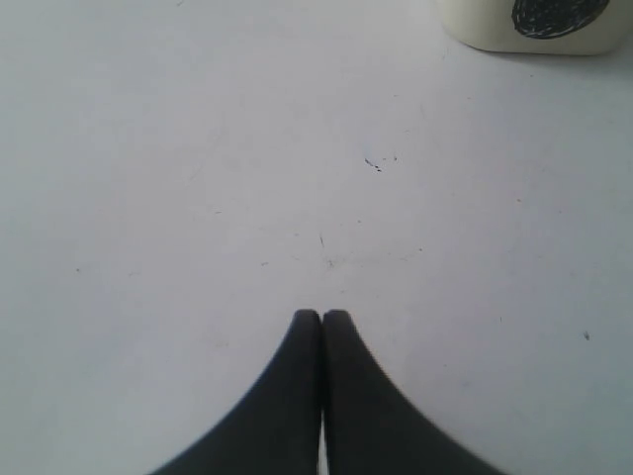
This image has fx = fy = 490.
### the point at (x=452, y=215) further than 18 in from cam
no

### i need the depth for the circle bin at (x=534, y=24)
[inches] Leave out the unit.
15.8

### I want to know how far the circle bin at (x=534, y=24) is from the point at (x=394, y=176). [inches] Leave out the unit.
7.6

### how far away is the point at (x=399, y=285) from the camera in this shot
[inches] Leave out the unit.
10.7

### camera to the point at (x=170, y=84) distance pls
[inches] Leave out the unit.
15.3

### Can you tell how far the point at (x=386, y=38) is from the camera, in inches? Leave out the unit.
17.4

